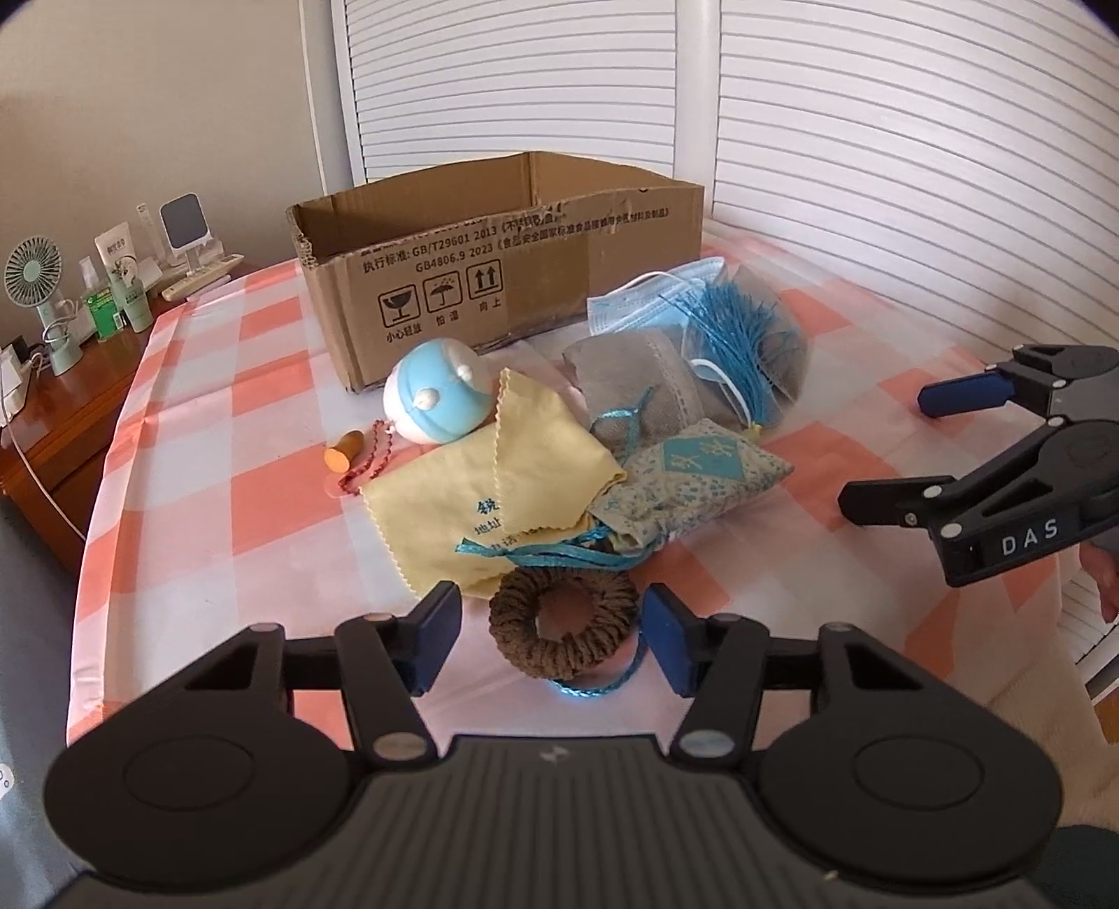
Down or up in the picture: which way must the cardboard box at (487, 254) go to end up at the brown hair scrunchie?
down
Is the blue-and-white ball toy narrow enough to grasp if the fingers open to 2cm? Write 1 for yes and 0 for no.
0
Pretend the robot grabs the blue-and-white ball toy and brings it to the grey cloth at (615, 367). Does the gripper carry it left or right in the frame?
right
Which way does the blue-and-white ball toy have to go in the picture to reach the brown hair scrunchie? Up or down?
down
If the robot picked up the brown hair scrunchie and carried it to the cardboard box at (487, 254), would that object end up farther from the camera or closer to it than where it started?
farther
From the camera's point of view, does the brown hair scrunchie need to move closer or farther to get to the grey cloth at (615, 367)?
farther
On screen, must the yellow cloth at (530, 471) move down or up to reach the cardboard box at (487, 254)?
up
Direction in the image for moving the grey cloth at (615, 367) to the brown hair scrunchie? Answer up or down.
down
